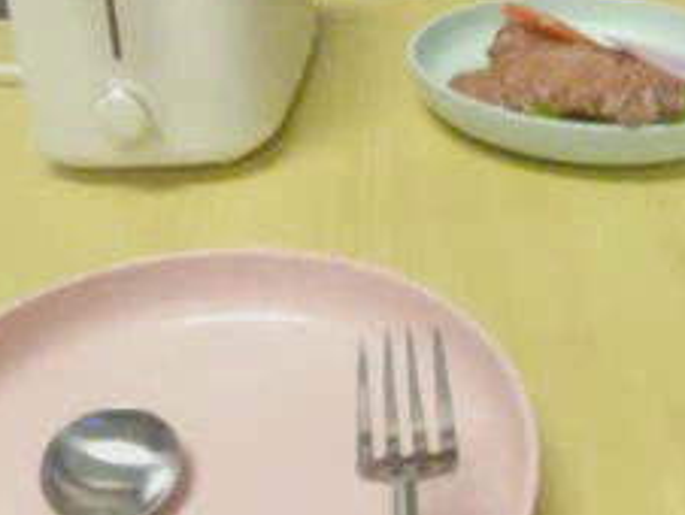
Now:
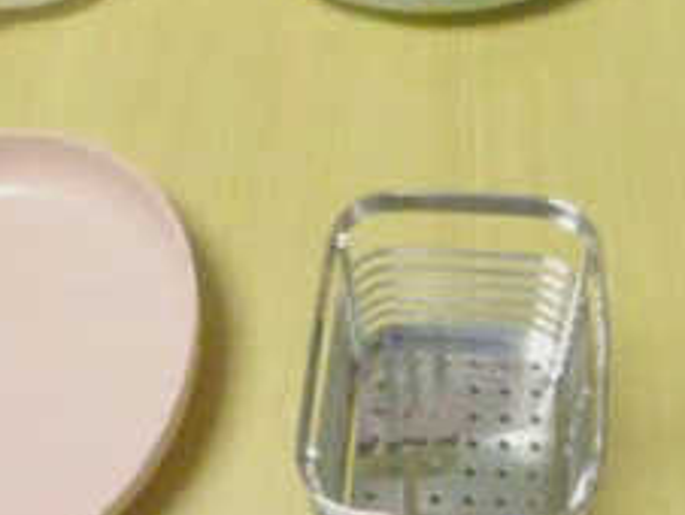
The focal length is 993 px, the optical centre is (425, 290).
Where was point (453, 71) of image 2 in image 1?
[666, 212]
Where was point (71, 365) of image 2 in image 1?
[332, 494]
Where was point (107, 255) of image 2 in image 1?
[374, 370]
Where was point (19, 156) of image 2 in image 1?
[240, 277]
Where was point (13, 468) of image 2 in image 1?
out of view
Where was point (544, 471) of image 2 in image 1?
out of view
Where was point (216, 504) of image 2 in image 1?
out of view
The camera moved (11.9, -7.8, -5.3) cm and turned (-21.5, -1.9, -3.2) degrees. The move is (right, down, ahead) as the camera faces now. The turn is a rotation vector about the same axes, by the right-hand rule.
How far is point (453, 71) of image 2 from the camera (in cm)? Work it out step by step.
Same point in image 1: (666, 212)
Lens distortion: too large to triangulate
Depth by eye ~ 44.7 cm
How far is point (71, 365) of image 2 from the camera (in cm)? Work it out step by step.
Same point in image 1: (332, 494)
Lens distortion: too large to triangulate
Depth by eye ~ 35.5 cm
